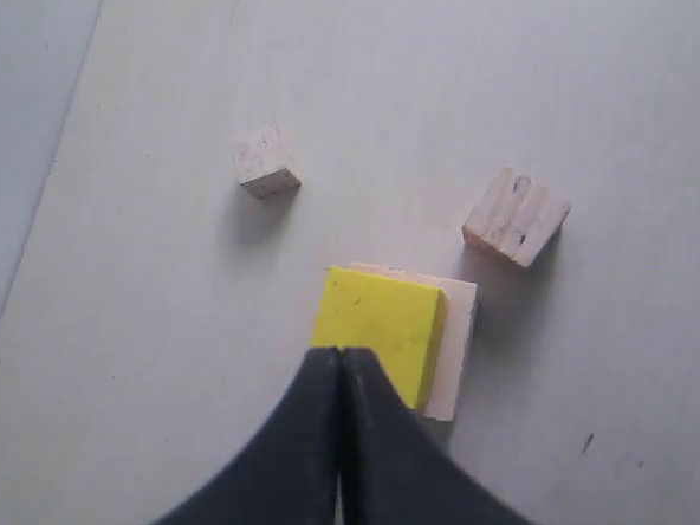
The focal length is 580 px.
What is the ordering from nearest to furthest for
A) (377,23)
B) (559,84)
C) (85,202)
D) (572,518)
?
(572,518)
(559,84)
(377,23)
(85,202)

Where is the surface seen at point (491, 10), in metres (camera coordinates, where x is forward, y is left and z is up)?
(0.455, -0.111, 0.199)

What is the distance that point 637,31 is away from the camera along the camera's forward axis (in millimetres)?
427

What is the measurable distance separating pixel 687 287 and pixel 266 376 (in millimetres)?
299

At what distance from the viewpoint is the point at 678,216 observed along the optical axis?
40.1cm

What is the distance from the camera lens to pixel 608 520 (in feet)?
1.251

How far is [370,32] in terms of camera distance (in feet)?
1.560

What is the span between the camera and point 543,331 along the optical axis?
408mm

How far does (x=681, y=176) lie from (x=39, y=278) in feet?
1.674

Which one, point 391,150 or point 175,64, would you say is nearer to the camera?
point 391,150

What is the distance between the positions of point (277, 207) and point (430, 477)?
15.94 inches

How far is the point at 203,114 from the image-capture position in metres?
0.496

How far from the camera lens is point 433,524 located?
0.064 metres

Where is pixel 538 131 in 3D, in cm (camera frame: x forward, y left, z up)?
(43.1, -13.9, 9.7)

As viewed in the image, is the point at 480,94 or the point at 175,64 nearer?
the point at 480,94

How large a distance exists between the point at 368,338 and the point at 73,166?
0.362 m

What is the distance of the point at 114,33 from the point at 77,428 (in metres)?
0.349

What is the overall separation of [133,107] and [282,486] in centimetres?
50.8

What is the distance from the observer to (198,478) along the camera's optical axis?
0.444m

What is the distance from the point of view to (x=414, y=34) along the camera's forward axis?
466mm

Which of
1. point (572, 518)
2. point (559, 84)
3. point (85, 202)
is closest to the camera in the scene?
point (572, 518)

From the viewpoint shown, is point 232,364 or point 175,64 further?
point 175,64

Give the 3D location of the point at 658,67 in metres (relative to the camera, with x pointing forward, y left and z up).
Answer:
(0.420, -0.221, 0.140)
